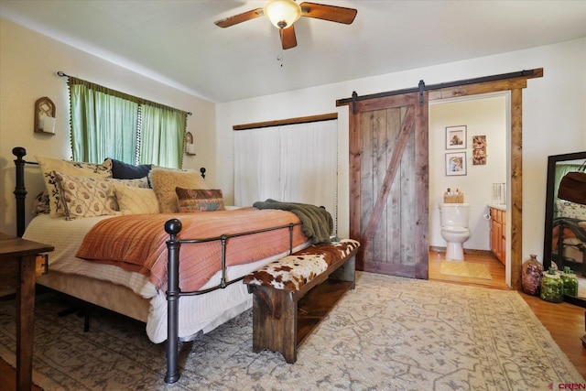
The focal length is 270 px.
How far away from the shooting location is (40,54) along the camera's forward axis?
252cm

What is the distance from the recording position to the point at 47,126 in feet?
8.20

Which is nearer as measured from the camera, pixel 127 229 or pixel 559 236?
pixel 127 229

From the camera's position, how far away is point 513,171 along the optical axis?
108 inches

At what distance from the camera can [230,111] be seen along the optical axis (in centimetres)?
444

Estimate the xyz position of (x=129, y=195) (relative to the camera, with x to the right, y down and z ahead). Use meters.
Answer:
(-1.43, 0.00, 2.35)

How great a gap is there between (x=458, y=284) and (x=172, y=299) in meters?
2.87

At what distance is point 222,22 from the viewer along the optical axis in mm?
2004

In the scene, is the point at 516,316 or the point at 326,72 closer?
the point at 516,316

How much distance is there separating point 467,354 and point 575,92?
108 inches

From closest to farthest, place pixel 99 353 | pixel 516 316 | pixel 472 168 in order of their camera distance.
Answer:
1. pixel 99 353
2. pixel 516 316
3. pixel 472 168

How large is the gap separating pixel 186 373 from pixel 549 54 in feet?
13.4

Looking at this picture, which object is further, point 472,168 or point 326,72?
point 472,168

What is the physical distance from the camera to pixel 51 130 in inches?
99.7

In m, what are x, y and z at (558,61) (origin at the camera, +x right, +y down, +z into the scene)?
(2.60, -1.31, 2.62)

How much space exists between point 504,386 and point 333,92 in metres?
3.34

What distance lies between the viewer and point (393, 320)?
78.8 inches

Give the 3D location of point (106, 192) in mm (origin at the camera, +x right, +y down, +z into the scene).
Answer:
(-1582, -23, 2270)

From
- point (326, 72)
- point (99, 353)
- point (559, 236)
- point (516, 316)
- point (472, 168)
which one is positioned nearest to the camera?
point (99, 353)

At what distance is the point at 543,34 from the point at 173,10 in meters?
3.31

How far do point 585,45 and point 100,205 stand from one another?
461cm

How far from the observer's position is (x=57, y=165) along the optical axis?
2.30 m

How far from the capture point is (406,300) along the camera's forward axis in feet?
7.88
